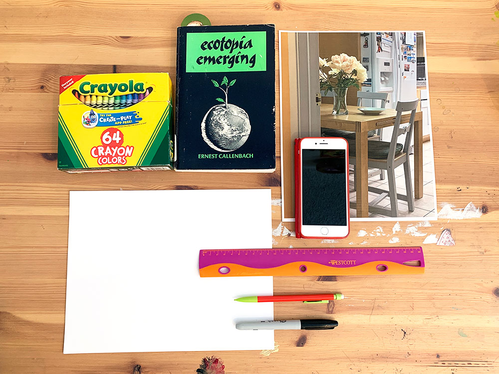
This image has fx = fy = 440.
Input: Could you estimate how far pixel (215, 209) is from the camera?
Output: about 599 millimetres
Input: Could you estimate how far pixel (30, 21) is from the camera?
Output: about 636 millimetres
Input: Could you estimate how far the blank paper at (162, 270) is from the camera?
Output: about 586 millimetres
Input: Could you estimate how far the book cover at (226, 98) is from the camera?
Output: about 595 millimetres
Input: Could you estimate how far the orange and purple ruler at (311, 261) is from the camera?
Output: about 586 millimetres
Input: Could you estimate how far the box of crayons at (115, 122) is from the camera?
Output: about 574 millimetres
